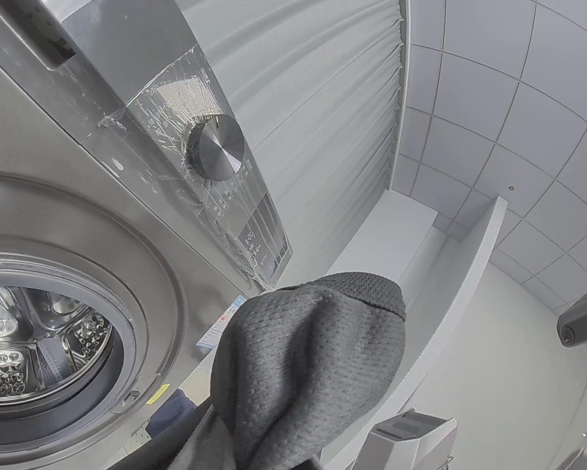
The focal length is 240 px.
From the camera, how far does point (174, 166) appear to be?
0.590 feet

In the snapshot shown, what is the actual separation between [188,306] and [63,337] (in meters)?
0.436

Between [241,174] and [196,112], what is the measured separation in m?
0.089

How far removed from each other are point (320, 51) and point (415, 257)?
8.080 feet

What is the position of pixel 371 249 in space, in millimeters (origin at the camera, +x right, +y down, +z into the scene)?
(885, 149, 2767)

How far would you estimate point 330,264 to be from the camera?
2.645 meters

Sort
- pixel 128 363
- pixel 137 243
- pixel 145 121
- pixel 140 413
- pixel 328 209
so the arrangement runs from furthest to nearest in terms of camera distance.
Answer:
pixel 328 209, pixel 140 413, pixel 128 363, pixel 137 243, pixel 145 121

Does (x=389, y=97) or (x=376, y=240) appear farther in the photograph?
(x=376, y=240)

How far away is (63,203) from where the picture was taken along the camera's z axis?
12.8 centimetres

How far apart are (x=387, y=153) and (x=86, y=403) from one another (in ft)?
9.258

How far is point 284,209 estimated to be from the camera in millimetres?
1347

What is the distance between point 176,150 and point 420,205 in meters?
3.285

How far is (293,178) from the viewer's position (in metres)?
1.282

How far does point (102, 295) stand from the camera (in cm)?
17.8

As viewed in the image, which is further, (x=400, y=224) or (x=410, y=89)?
(x=400, y=224)

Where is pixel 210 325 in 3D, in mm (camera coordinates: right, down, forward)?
(-125, 139, 343)

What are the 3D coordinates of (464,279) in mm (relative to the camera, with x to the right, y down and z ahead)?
(1409, 319, 1831)

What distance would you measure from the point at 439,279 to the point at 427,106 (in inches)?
70.89

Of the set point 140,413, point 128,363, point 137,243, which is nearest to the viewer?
point 137,243

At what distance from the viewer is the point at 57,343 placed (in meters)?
0.351

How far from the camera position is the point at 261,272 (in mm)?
373

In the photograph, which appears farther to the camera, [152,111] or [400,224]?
[400,224]

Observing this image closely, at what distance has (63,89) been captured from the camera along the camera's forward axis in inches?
3.72
